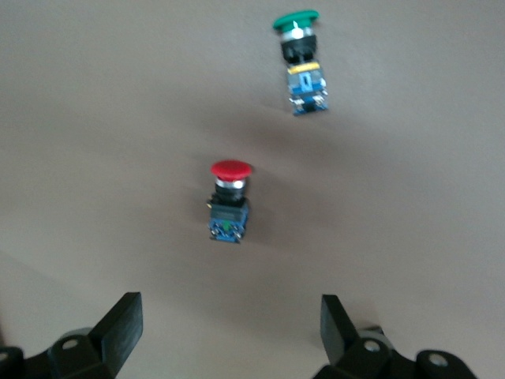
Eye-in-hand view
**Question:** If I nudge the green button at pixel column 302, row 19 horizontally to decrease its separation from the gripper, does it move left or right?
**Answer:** Left.

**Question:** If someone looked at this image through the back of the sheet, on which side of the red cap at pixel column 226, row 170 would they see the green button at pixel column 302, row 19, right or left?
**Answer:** Left.

